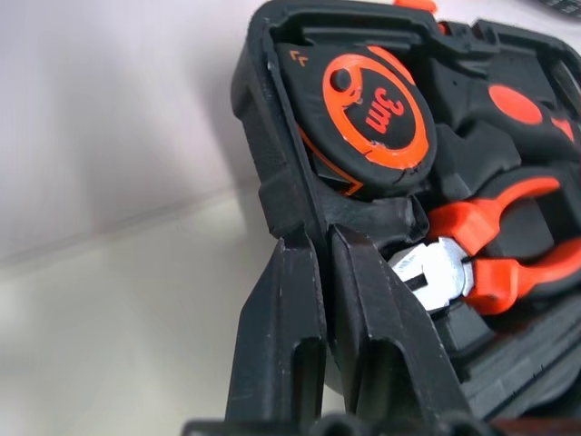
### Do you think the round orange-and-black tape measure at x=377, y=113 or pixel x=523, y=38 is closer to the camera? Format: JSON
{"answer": "round orange-and-black tape measure at x=377, y=113"}

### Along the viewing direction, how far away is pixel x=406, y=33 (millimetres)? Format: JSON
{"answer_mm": 135}

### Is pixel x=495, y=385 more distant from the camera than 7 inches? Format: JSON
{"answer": false}

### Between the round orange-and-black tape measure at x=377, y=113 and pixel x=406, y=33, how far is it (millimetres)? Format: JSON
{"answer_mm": 50}

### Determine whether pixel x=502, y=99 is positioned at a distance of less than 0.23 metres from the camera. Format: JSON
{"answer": true}

